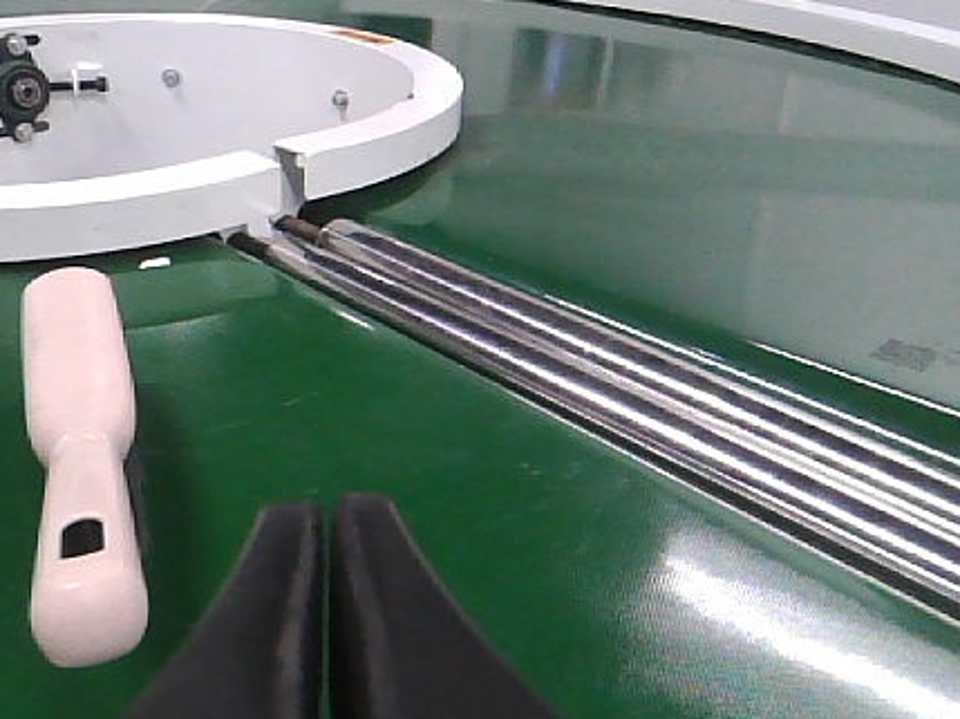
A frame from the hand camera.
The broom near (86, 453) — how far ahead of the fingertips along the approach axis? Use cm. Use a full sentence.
The forward offset of the broom near (86, 453) from the gripper's fingertips along the tool axis is 19.5 cm.
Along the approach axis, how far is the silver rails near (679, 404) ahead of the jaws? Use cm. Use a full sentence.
Projected onto the approach axis, the distance from the fingertips to the silver rails near (679, 404) comes to 34.1 cm.
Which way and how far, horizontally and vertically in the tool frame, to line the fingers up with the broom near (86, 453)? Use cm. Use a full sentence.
To line the gripper up with the broom near (86, 453) in its own frame, it should move 7.1 cm to the left and 9.2 cm down.
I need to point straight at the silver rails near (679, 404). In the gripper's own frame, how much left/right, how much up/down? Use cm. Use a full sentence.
The alignment correction needed for the silver rails near (679, 404) in the gripper's own frame is 16.1 cm to the right and 14.9 cm down.
